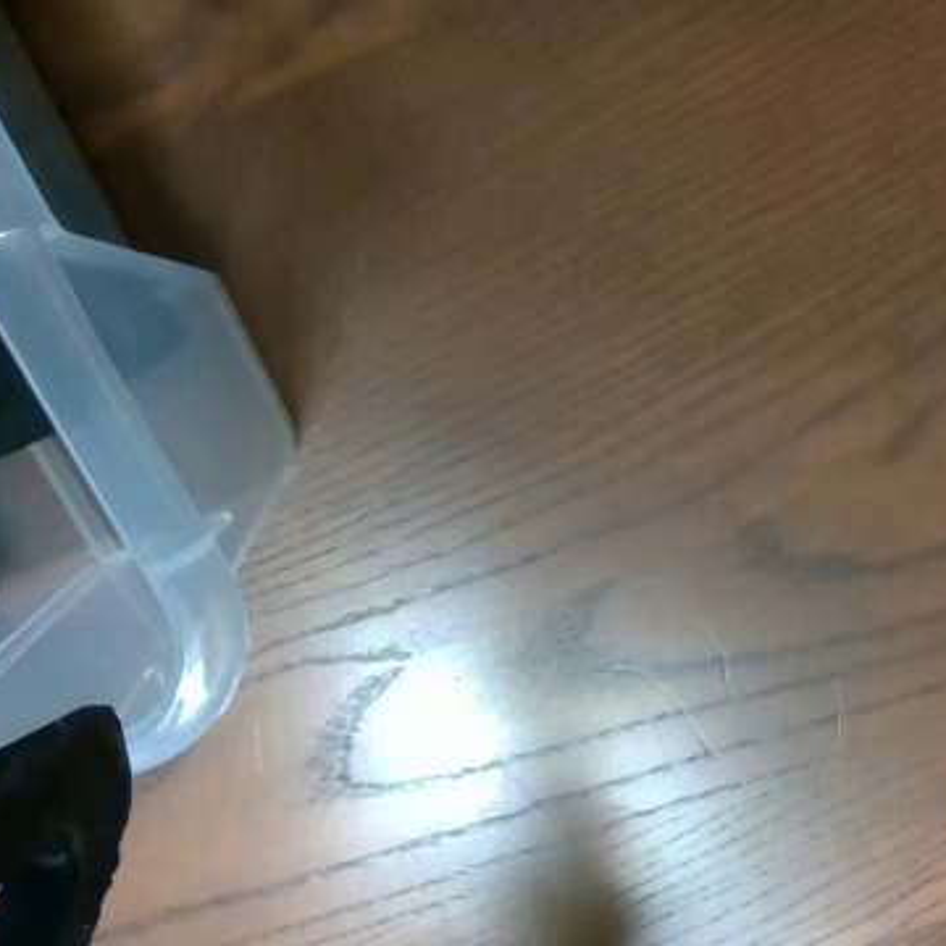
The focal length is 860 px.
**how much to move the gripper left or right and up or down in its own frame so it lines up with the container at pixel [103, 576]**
Left by 148mm, then down by 77mm

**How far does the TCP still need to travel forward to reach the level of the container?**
166mm

